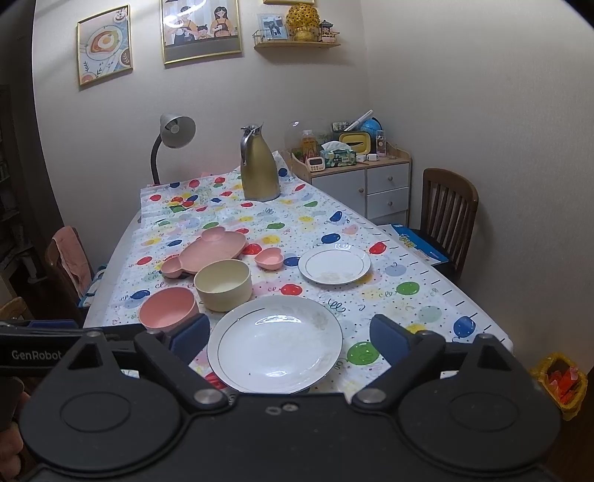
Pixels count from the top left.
far object point x=330, y=324 vs point x=229, y=27:
point x=229, y=27
front-most of point x=145, y=97, point x=438, y=41:
point x=438, y=41
camera range to point x=95, y=54:
0.797 m
3D dist point x=330, y=324 to point x=145, y=97:
1.281 m
point x=275, y=155 camera depth:
1.127 m
point-to-point distance point x=173, y=193–point x=438, y=41:
1.348 m
point x=173, y=193 depth from viewpoint:
1.089 m
